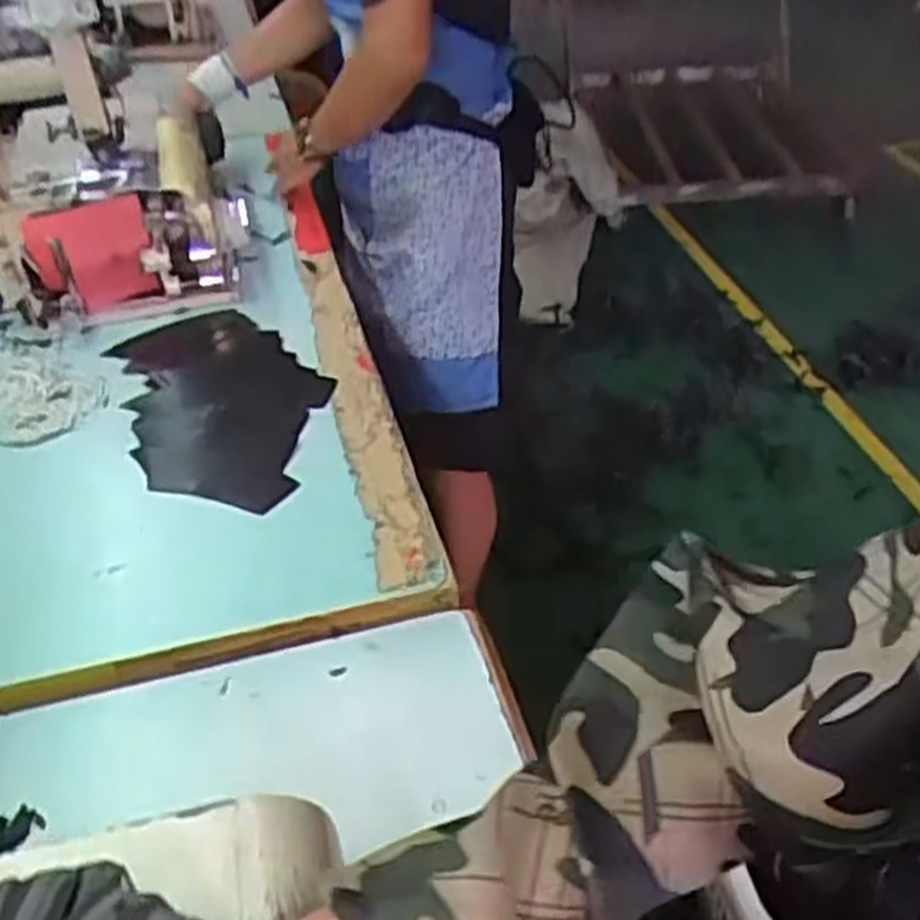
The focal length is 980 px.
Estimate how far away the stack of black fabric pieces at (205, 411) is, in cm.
100.8
